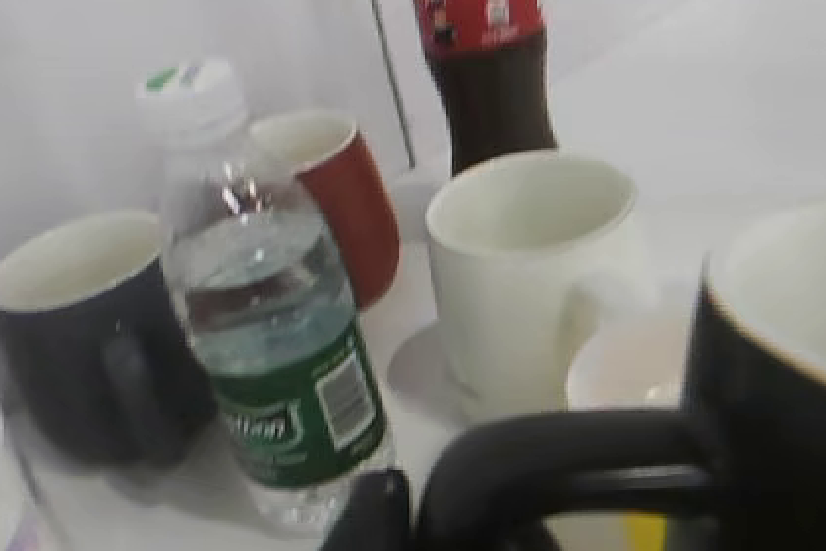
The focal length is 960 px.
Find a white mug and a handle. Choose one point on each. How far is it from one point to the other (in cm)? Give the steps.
White mug: at (539, 274), depth ≈ 34.2 cm
Handle: at (164, 445), depth ≈ 37.4 cm
Difference in the image plane ≈ 15.6 cm
Depth difference = 37.4 − 34.2 = 3.2 cm
Distance = √(difference in the image plane² + depth difference²) = √(15.6² + 3.2²) = 15.9 cm
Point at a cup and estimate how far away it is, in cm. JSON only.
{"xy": [107, 372], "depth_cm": 37.6}
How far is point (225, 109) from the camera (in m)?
0.30
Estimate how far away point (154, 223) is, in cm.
42.4
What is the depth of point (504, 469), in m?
0.09
